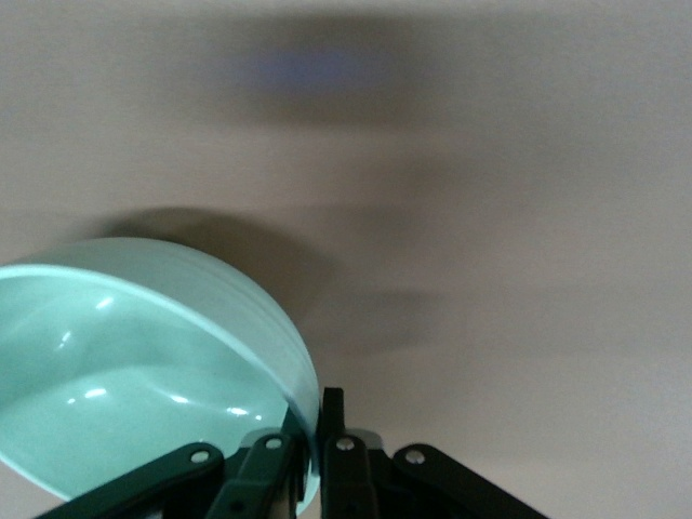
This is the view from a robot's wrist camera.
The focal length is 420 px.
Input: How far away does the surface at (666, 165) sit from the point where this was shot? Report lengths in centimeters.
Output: Around 14.8 centimeters.
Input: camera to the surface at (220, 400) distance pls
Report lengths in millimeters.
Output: I'd estimate 189 millimeters.
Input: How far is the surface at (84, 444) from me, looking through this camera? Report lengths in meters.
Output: Its depth is about 0.172 meters.
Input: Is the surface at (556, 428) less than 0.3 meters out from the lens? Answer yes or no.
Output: yes
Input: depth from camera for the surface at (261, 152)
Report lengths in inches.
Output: Close to 5.8 inches.
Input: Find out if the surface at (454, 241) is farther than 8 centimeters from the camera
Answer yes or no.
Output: yes
